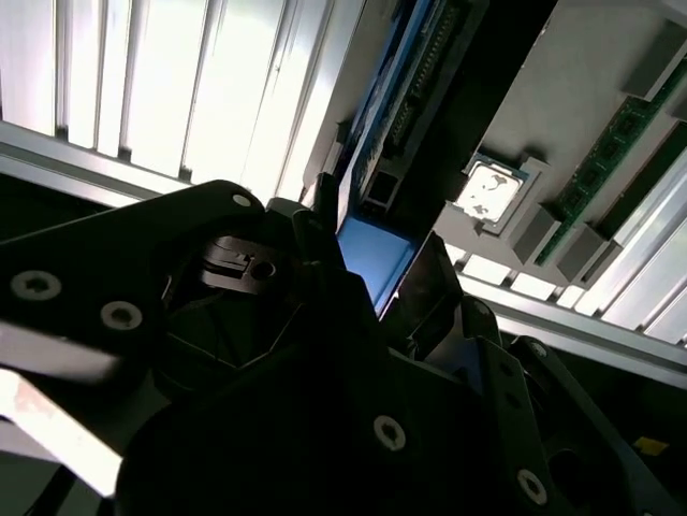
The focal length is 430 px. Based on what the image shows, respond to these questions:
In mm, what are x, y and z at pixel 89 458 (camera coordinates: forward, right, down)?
(62, -37, 30)

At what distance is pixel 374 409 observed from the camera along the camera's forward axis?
6.6 centimetres

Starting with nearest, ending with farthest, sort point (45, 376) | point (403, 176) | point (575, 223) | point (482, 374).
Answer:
point (45, 376) < point (482, 374) < point (403, 176) < point (575, 223)

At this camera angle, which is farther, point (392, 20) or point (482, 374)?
point (392, 20)

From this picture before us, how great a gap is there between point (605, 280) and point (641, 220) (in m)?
0.049

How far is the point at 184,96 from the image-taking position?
0.253 m

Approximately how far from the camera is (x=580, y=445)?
9.4cm

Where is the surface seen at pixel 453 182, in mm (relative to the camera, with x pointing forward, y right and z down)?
(113, 30, -19)

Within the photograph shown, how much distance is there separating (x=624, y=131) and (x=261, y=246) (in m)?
0.227

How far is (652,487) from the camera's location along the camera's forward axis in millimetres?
87

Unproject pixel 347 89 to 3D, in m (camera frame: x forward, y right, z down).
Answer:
(0.243, 0.003, -0.095)

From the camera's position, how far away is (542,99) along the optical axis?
23.8 cm

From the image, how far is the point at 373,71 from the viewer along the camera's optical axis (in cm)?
23.6

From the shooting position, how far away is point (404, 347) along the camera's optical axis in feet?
0.403

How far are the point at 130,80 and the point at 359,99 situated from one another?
13.6cm

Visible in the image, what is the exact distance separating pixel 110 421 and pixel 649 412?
1786 mm

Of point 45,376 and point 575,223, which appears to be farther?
point 575,223

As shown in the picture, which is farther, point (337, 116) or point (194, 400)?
point (337, 116)

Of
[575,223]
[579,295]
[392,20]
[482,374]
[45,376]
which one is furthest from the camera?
[579,295]

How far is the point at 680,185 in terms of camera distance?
271 millimetres

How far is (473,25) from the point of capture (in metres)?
0.095

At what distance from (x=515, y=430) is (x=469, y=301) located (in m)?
0.052

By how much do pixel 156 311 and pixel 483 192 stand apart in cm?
22.4
